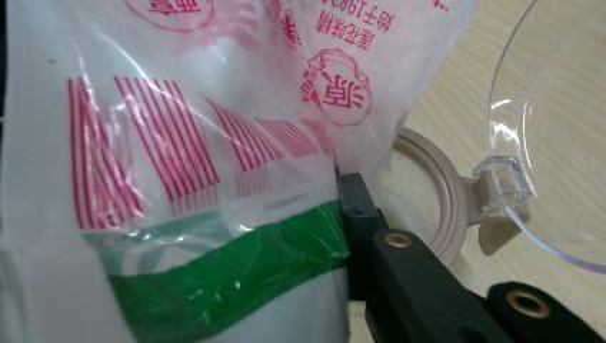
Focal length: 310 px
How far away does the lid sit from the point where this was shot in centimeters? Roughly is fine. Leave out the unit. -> 23
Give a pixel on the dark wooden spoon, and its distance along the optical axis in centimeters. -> Not found.
